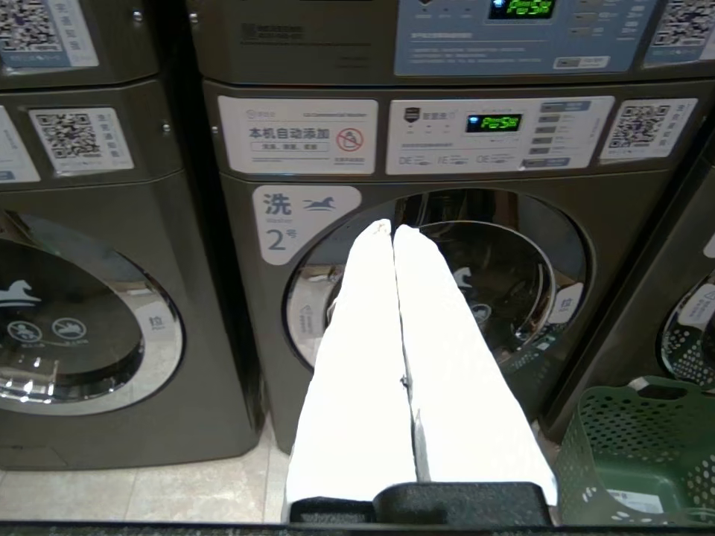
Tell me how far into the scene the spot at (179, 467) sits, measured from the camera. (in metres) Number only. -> 1.232
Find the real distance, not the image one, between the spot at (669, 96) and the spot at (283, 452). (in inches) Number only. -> 43.9
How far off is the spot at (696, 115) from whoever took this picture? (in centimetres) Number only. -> 65.2
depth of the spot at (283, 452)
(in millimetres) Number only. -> 1271
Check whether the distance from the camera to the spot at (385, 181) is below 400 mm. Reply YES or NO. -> NO
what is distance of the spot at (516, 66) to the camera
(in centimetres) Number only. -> 56.7
